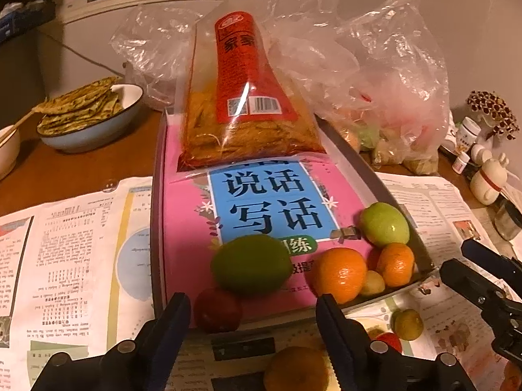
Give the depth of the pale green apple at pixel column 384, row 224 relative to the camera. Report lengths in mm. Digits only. 199
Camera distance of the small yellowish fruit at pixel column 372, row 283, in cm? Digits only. 17.2
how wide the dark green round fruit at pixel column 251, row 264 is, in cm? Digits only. 5.4
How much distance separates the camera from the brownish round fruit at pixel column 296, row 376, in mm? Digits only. 125
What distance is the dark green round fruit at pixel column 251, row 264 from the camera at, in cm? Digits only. 15.4
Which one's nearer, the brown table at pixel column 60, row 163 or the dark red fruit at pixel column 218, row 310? dark red fruit
